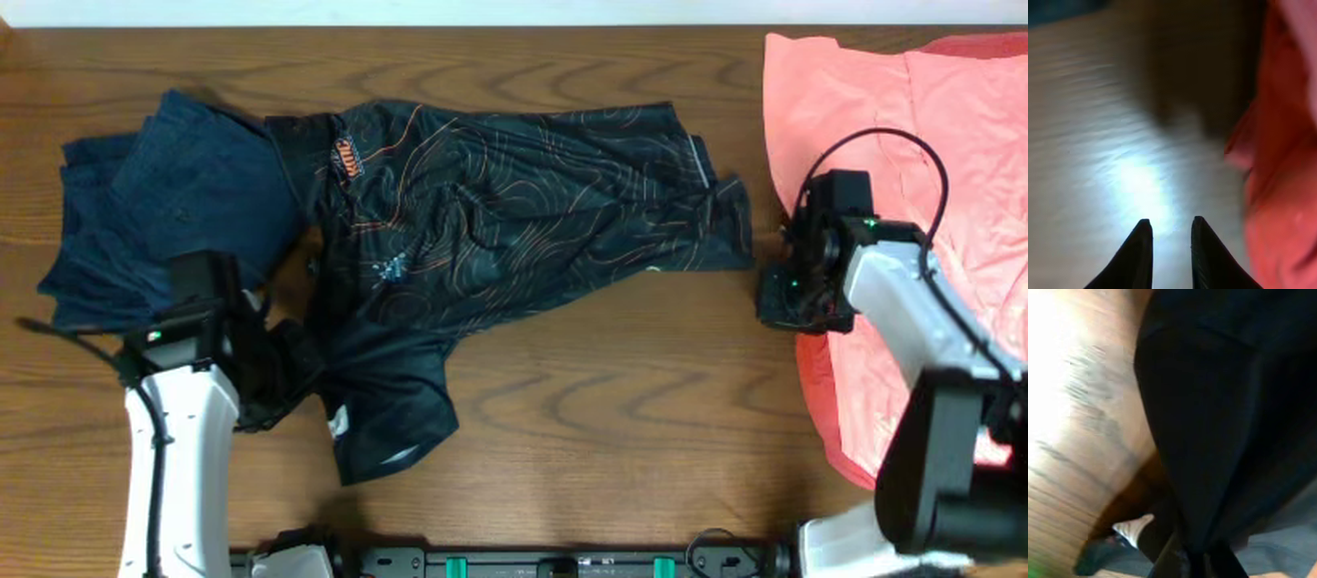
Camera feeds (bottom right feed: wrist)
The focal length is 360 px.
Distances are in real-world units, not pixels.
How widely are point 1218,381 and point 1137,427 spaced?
0.050 metres

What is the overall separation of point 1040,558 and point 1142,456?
0.283ft

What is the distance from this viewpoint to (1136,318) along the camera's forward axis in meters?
0.164

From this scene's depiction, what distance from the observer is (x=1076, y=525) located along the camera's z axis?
208 mm

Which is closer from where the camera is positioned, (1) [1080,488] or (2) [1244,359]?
(2) [1244,359]

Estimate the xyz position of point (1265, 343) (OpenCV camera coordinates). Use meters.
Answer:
(0.046, -0.044, 0.172)

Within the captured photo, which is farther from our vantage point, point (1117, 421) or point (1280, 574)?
point (1280, 574)

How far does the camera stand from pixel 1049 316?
0.158 meters

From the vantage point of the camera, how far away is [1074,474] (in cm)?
19.4

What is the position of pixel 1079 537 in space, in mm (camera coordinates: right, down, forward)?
(-53, 59, 212)

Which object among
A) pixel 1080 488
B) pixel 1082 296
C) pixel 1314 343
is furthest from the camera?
pixel 1080 488

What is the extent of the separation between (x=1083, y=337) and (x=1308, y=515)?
0.518 ft

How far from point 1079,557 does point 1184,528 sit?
0.148 metres

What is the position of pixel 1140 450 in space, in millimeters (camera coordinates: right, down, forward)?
(-17, 9, 193)

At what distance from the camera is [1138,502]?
0.207 m

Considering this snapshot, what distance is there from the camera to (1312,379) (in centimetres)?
17.9

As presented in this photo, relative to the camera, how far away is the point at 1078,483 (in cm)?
19.6

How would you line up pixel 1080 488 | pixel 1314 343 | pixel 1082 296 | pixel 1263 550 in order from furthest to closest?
pixel 1263 550 > pixel 1080 488 > pixel 1314 343 > pixel 1082 296

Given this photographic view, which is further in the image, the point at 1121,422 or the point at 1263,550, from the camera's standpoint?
the point at 1263,550

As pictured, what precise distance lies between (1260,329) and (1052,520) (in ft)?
0.490

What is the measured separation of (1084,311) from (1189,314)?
0.151 feet

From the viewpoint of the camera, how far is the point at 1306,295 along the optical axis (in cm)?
16.5

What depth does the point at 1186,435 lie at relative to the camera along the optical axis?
0.164m
